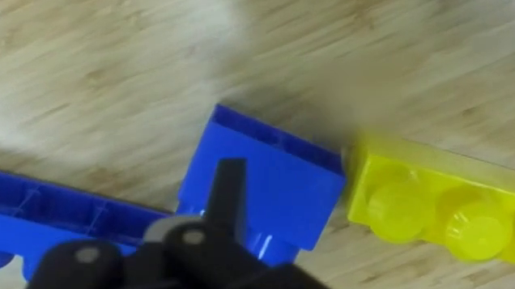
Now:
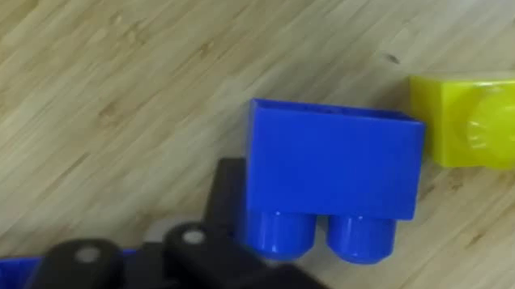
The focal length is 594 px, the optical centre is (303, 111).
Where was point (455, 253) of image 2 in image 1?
[349, 283]
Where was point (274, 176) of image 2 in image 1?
[207, 180]
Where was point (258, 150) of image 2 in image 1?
[200, 155]
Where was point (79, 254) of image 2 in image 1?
on the gripper
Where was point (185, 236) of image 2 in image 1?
on the gripper
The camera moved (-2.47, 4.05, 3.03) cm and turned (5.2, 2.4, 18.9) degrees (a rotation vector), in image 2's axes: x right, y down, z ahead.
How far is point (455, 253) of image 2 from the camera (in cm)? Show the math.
Match in image 1: (349, 283)
Lens distortion: small
With the camera's turn undone = (349, 283) rotated by (-5.2, -2.4, -18.9) degrees = (389, 320)
Shift in y = 320 - 253 = 67 px
Pixels from centre = 320 - 111 = 209 px
Depth = (focal length * move down - pixels from centre * move ahead) / shift = (594 * 4.05 - 209 * 3.03) / 67 = (2405.7 - 633.27) / 67 = 1772.43 / 67 = 26.5 cm
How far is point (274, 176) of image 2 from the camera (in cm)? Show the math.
Match in image 1: (207, 180)
Lens distortion: small
With the camera's turn undone = (207, 180) rotated by (-5.2, -2.4, -18.9) degrees = (217, 267)
Shift in y = 267 - 176 = 91 px
Pixels from centre = 267 - 111 = 156 px
Depth = (focal length * move down - pixels from centre * move ahead) / shift = (594 * 4.05 - 156 * 3.03) / 91 = (2405.7 - 472.68) / 91 = 1933.02 / 91 = 21.2 cm
